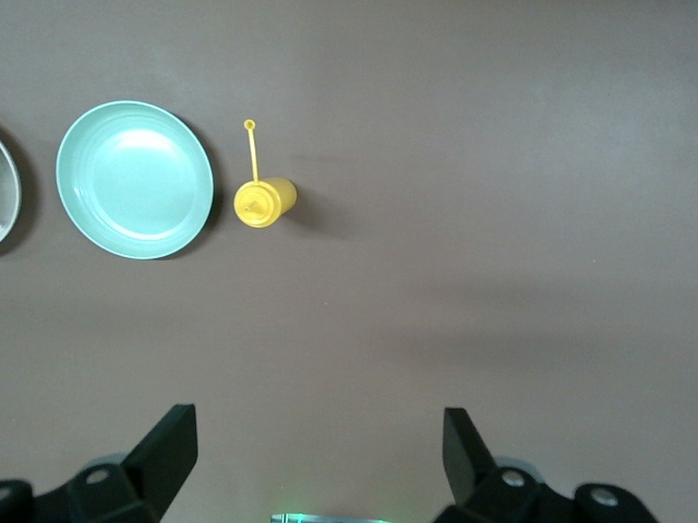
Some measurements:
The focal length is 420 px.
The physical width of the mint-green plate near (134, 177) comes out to 19.6 cm.
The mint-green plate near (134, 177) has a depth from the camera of 55.3 cm.
